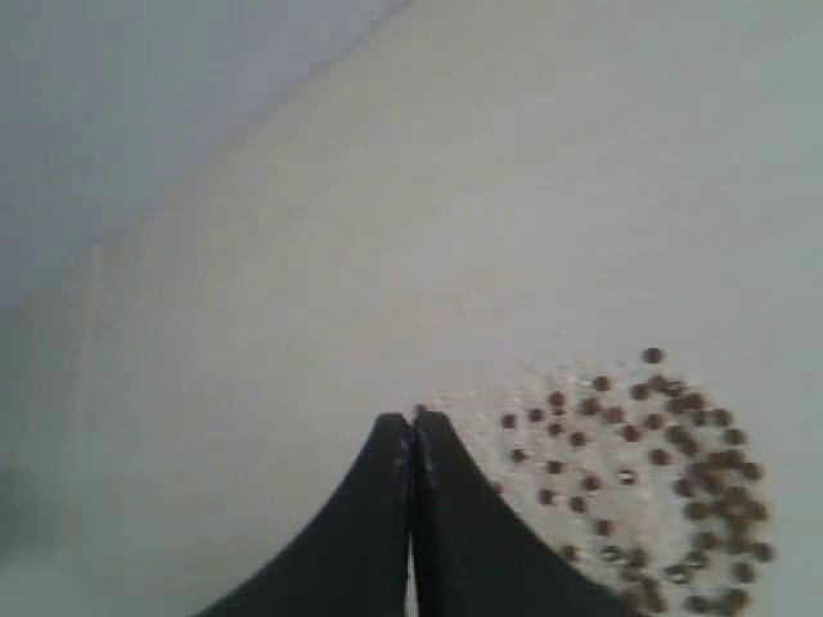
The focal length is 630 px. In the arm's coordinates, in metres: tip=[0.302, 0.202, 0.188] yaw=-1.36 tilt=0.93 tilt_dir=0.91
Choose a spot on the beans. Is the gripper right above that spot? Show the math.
Beans: pixel (660, 456)
Spot straight below the gripper: (728, 479)
Gap right in the picture ≈ -0.029 m
Gap up in the picture ≈ 0.009 m
Picture right, in the arm's axes = (cos(yaw), sin(yaw)) = (cos(-1.36), sin(-1.36)) = (0.209, -0.978)
Picture up, in the arm's axes = (-sin(yaw), cos(yaw)) = (0.978, 0.209)
Move = gap right · picture right + gap up · picture up = -0.029 · (0.209, -0.978) + 0.009 · (0.978, 0.209) = (0.003, 0.030) m
New position = tip + move = (0.302, 0.202) + (0.003, 0.030) = (0.305, 0.232) m
Length of the move = √(0.003² + 0.030²) = 0.030 m
Lined up (within 0.02 m)? 0.030 ≥ 0.02, so no
